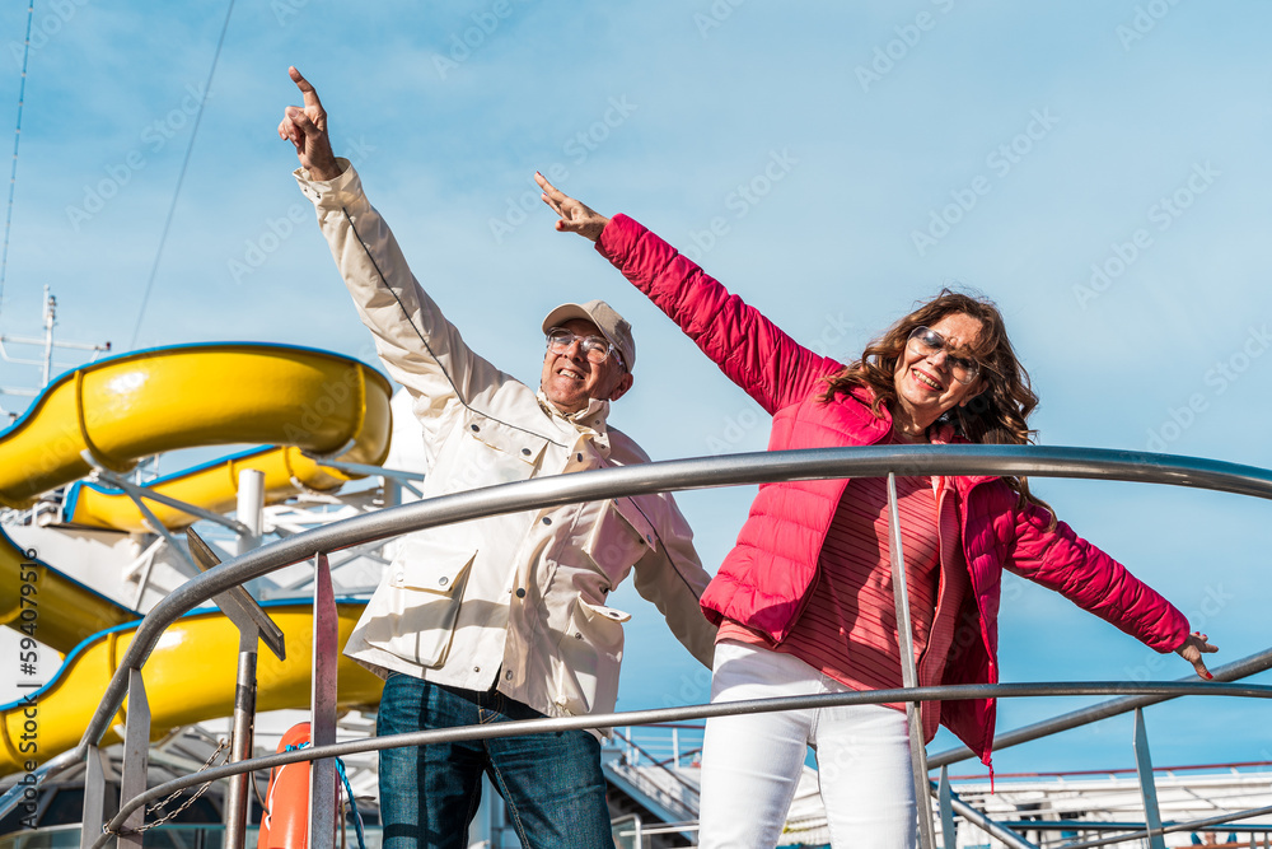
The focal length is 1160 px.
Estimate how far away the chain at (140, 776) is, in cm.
235.5
